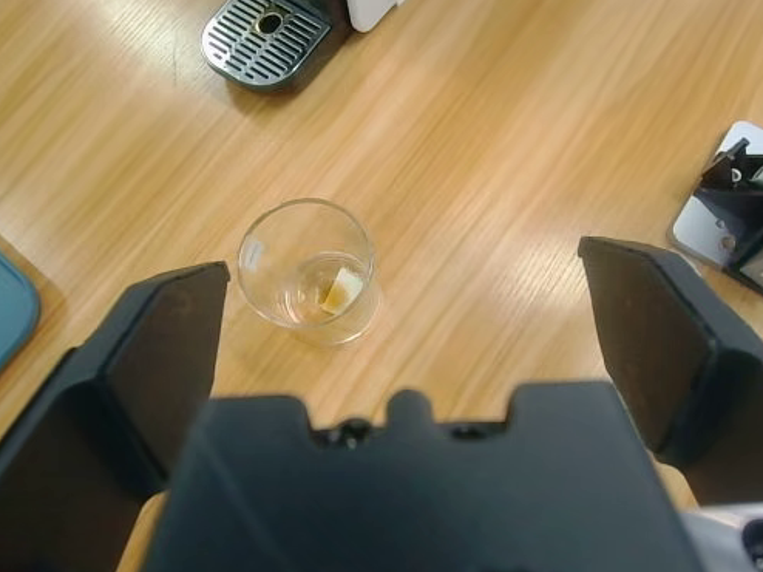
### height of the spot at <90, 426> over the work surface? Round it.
0.24 metres

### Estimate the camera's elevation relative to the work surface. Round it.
0.31 metres

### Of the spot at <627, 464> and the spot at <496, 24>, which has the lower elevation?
the spot at <496, 24>

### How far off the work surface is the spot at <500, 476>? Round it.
0.26 metres

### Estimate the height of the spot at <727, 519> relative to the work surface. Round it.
0.26 metres

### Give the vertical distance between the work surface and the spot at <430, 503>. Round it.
0.26 metres

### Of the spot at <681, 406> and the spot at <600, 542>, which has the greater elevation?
the spot at <600, 542>

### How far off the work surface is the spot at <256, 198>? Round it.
0.00 metres

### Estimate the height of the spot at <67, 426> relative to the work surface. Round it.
0.24 metres

